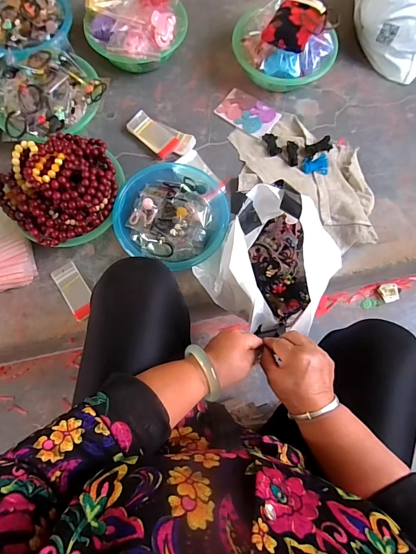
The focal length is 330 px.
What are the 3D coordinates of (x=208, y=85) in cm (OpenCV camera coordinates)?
(-0.3, -47.5, 85.0)

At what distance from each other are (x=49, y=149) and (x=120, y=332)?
389mm

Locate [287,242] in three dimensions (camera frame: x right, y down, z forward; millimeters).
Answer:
(154, -66, 663)

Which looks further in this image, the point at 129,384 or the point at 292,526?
the point at 129,384

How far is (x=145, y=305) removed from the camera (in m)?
0.442

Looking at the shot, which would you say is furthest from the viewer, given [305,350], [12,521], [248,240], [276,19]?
[276,19]

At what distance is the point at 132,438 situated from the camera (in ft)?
1.074

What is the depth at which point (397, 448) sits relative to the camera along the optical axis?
42.3cm

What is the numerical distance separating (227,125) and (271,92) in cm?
16.2

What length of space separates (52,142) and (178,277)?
0.355 meters

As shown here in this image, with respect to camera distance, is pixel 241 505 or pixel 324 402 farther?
pixel 324 402

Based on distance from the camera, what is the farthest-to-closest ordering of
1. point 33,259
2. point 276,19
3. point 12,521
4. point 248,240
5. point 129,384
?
point 276,19, point 33,259, point 248,240, point 129,384, point 12,521

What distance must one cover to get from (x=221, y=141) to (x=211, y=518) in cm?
76.4

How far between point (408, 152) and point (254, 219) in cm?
56.1

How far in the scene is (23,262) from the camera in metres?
0.635

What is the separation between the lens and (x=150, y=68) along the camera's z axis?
82.3 cm

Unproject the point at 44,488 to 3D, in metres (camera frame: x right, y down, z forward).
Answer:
(-0.143, 0.184, 0.266)

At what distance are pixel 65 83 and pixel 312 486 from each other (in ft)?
2.764

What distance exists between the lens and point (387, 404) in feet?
1.473

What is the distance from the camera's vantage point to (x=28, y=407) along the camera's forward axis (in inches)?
30.38

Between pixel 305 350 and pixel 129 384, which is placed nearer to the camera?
pixel 129 384

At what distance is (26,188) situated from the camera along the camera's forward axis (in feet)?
1.975

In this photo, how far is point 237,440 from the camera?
36.9 cm
